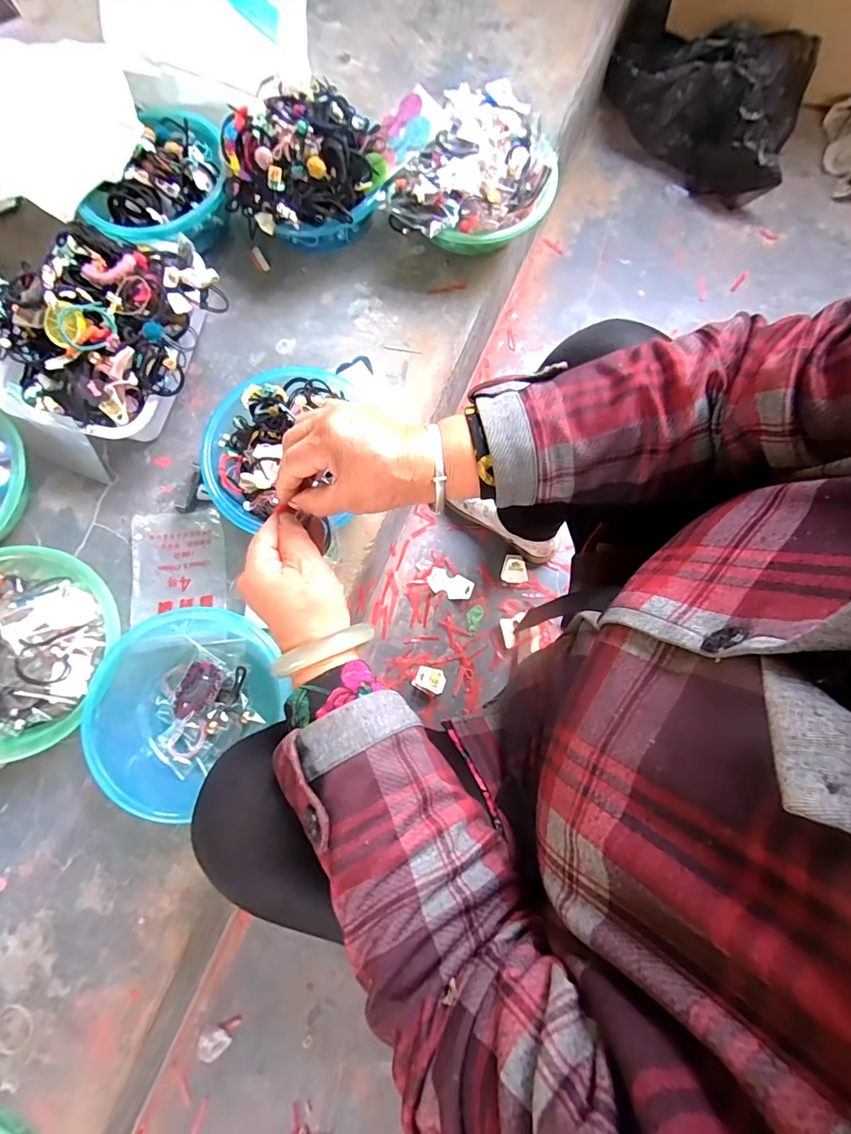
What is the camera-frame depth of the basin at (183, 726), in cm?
54.9
